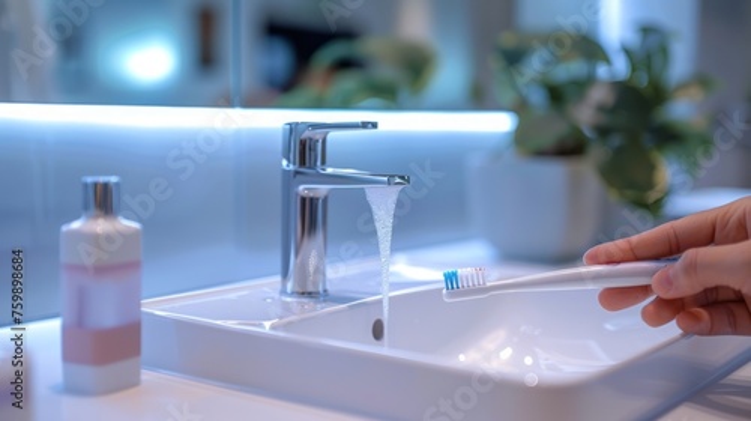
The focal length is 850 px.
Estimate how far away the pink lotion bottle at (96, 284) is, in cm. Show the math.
Endpoints: (100, 176), (100, 393)
True size: about 18.0 cm
Apparent size = 393 - 176 = 217 px
Depth = focal length * true size / apparent size = 850 * 18.0 / 217 = 70.5 cm
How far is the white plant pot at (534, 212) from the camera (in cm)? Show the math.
Endpoints: (467, 205), (603, 205)
True size: about 23.2 cm
Apparent size = 603 - 467 = 136 px
Depth = focal length * true size / apparent size = 850 * 23.2 / 136 = 145.0 cm
